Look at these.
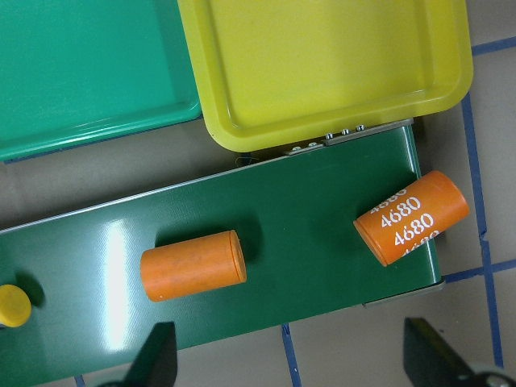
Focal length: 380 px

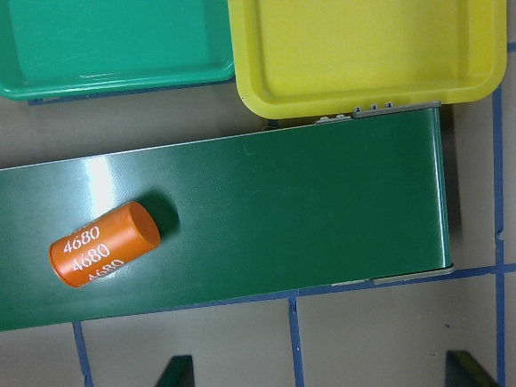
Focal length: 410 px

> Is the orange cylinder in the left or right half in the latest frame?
left
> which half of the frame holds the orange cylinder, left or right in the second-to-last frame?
right
